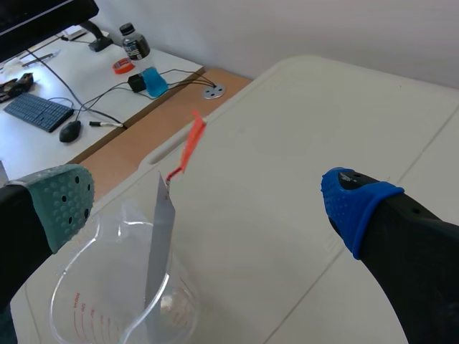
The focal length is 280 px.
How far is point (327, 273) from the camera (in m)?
0.250
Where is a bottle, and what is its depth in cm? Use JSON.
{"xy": [136, 46], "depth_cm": 79.7}
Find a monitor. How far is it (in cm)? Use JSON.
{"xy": [29, 21], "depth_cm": 101.0}
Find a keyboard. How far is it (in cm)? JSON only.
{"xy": [44, 114], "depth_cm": 101.1}
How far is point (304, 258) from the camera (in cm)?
26.4
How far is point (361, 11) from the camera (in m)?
0.504
